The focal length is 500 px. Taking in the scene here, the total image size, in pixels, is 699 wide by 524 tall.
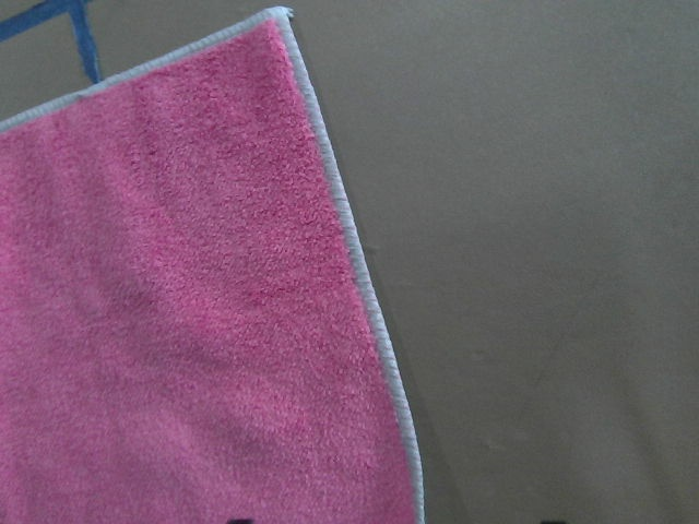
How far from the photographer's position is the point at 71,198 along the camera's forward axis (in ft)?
0.808

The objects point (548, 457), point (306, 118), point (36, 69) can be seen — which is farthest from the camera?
point (36, 69)

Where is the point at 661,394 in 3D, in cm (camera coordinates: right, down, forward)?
(12.2, 5.3, 19.7)

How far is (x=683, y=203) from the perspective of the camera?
0.655 feet

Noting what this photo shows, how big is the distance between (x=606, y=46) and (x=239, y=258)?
180 millimetres

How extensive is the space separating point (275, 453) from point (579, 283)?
0.147 meters

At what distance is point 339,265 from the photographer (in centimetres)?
22.1

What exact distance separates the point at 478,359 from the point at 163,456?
14.8 cm

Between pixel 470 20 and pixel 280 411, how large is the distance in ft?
0.622

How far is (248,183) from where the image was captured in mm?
230

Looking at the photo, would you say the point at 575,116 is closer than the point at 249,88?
Yes

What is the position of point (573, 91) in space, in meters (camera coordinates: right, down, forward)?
(0.093, -0.070, 0.210)

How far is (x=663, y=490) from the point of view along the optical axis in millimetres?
195

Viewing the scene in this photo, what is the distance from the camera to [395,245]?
8.63 inches

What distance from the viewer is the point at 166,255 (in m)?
0.235

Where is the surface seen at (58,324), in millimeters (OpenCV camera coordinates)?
(-141, 31, 244)

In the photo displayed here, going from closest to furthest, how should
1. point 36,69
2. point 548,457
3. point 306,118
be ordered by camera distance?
point 548,457 < point 306,118 < point 36,69

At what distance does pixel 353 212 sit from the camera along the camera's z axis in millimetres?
223

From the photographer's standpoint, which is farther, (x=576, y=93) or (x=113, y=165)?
(x=113, y=165)

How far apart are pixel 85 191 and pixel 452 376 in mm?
193

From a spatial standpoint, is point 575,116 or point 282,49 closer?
point 575,116

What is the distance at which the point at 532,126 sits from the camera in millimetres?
212

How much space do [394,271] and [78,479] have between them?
0.179 m
